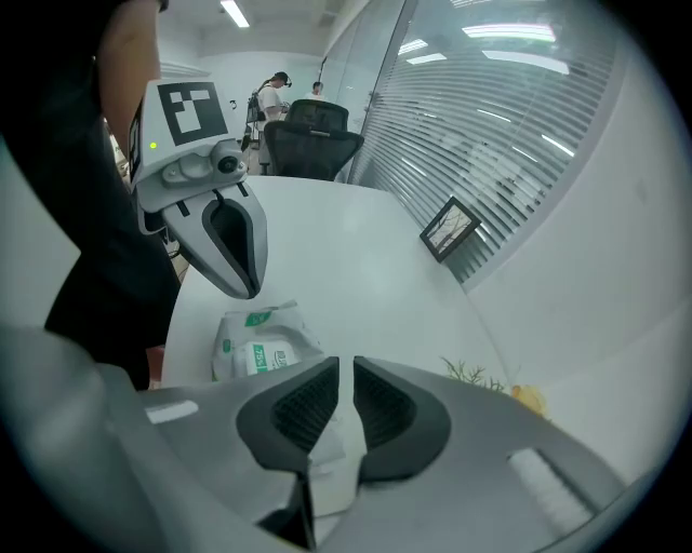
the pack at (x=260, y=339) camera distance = 0.17m
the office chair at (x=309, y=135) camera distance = 0.67m
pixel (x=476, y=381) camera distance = 0.23m
